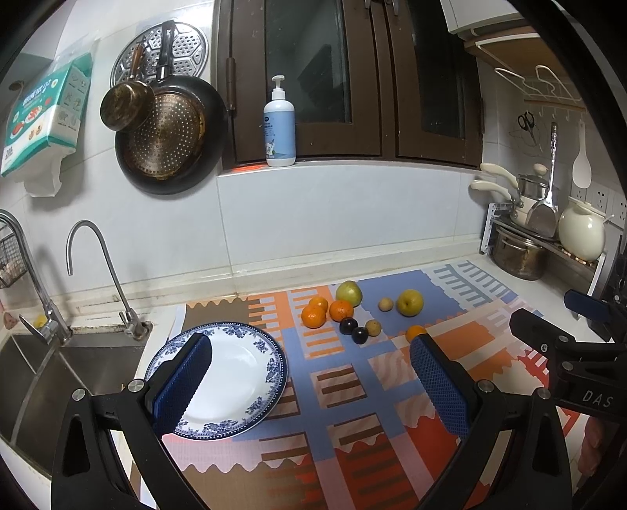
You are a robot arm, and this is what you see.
The point at (428, 148) is at a depth of 53.0 centimeters.
Measured point to point, the point at (303, 306) and the point at (421, 156) are 48.3 centimeters apart.
From the lens, the point at (441, 156) is about 54.8 centimeters away.
From where the picture was taken, the point at (397, 80) is about 43.3 centimeters away.
The estimated depth of the point at (303, 306) from the camera is 44.8 centimeters.
The z-distance from the camera to the point at (421, 156) is 53.8 centimeters.
